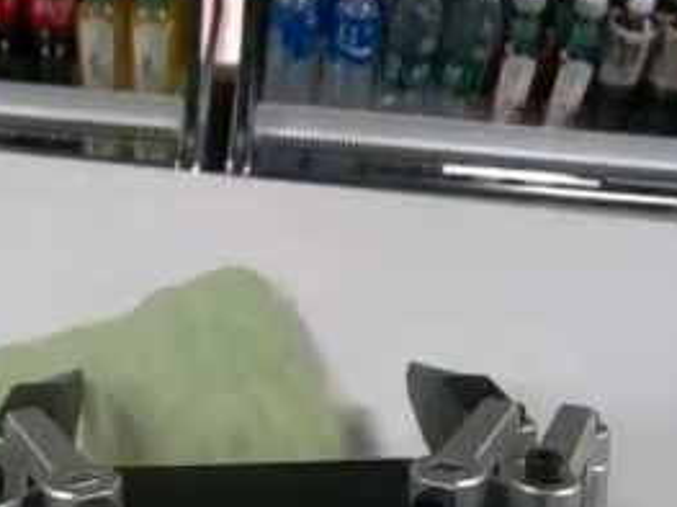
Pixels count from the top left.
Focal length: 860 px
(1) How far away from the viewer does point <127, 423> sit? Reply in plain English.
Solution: It's about 21.7 cm away.
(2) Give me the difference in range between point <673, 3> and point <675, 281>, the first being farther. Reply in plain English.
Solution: I'd say 87.5 cm.
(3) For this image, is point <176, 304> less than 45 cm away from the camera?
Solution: yes
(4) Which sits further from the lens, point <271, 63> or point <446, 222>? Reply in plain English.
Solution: It would be point <271, 63>.
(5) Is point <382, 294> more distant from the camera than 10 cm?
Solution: yes
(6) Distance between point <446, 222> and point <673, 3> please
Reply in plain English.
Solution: roughly 101.3 cm
